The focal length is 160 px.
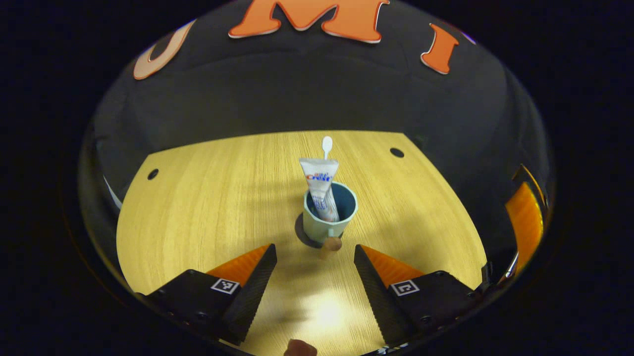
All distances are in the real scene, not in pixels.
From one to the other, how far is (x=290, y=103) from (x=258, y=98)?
0.085 m

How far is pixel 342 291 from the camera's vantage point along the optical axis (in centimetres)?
18.0

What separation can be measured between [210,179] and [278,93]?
0.280 meters

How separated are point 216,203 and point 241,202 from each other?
0.053 m

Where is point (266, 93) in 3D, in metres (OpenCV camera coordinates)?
(-0.121, -0.247, 0.316)

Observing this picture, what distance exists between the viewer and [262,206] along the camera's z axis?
0.874ft

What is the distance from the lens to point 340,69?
0.288 meters

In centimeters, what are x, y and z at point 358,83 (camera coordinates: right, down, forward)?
(10.9, -29.2, 32.5)

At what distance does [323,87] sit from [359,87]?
97mm

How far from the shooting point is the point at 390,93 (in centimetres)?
35.2

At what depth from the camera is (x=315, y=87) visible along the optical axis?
12.80 inches

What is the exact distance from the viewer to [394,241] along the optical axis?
238 mm

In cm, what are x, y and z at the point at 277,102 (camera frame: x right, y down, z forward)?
(-9.9, -23.0, 34.6)

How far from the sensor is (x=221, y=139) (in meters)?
0.397

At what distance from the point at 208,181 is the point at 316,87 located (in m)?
0.356

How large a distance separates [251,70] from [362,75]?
272 millimetres

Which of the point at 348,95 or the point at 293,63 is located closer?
the point at 293,63

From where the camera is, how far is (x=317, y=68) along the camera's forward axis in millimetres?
280

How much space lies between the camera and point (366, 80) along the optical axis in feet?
1.046
